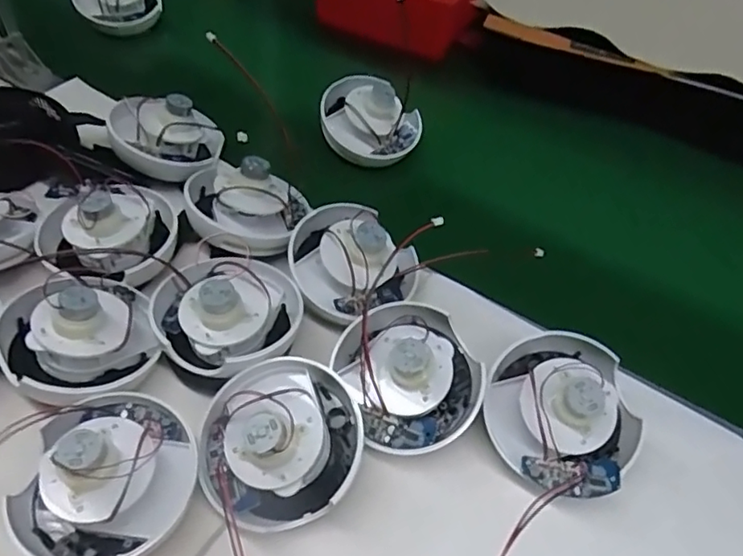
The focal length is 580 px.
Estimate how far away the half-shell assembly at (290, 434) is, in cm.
36.9
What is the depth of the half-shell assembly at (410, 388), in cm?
40.8
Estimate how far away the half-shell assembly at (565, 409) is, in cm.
40.0
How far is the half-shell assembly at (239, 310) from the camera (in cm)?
42.9
